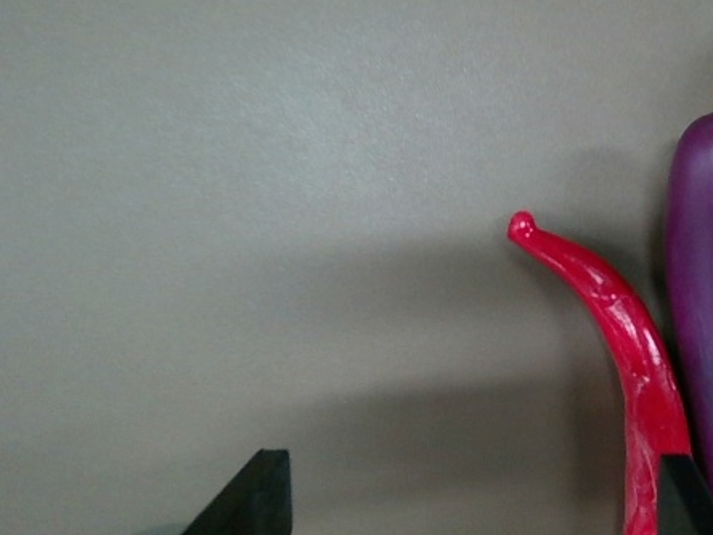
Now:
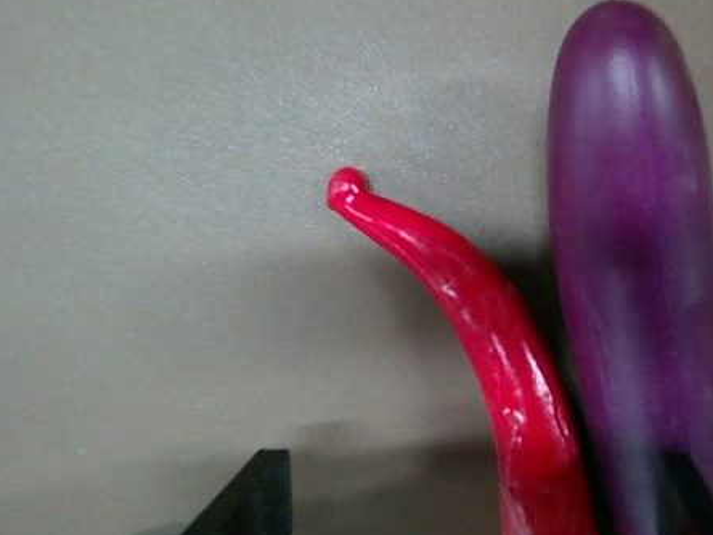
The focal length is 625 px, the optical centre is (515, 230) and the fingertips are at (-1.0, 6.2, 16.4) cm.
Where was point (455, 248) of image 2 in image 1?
[600, 266]
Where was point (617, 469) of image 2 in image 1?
[709, 411]
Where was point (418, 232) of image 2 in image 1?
[574, 256]
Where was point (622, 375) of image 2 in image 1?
out of view
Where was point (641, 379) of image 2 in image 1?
out of view
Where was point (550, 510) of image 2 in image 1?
[664, 439]
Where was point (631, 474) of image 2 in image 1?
out of view
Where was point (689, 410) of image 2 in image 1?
out of view
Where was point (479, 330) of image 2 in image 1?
[615, 321]
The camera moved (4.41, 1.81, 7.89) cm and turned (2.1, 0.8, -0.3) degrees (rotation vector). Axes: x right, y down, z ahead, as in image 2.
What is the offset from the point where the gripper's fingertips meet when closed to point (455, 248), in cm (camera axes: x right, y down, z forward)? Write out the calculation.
Match in image 1: (600, 266)
Lens distortion: small
With the camera's turn undone = (600, 266) rotated by (-2.1, -0.8, 0.3) degrees = (591, 289)
Shift in x = 591 − 455 = 136 px
Pixels from centre = 591 − 515 = 76 px
Depth = (focal length × move right − pixels from centre × move ahead) / shift = (625 × 4.41 − 76 × 7.89) / 136 = (2756.25 − 599.64) / 136 = 2156.61 / 136 = 15.9 cm
Right of the camera = (x − centre x) × depth / focal length = (455 − 515) × 15.9 / 625 = -1.5 cm
Down from the camera = (y − centre y) × depth / focal length = (248 − 230) × 15.9 / 625 = 0.5 cm
Offset = (right, down, depth) − fingertips = (-1.5, 0.5, 15.9) − (-1.0, 6.2, 16.4) = (-0.5, -5.7, -0.5) cm
Between the fingers? no
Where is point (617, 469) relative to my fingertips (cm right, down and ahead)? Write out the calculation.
Match in image 1: (709, 411)
Lens distortion: small
With the camera's turn undone = (709, 411) rotated by (-2.1, -0.8, 0.3) degrees = (701, 436)
Shift in x = 701 − 617 = 84 px
Pixels from centre = 701 − 515 = 186 px
Depth = (focal length × move right − pixels from centre × move ahead) / shift = (625 × 4.41 − 186 × 7.89) / 84 = (2756.25 − 1467.54) / 84 = 1288.71 / 84 = 15.3 cm
Right of the camera = (x − centre x) × depth / focal length = (617 − 515) × 15.3 / 625 = 2.5 cm
Down from the camera = (y − centre y) × depth / focal length = (469 − 230) × 15.3 / 625 = 5.9 cm
Offset = (right, down, depth) − fingertips = (2.5, 5.9, 15.3) − (-1.0, 6.2, 16.4) = (3.5, -0.3, -1.1) cm
Between the fingers? maybe
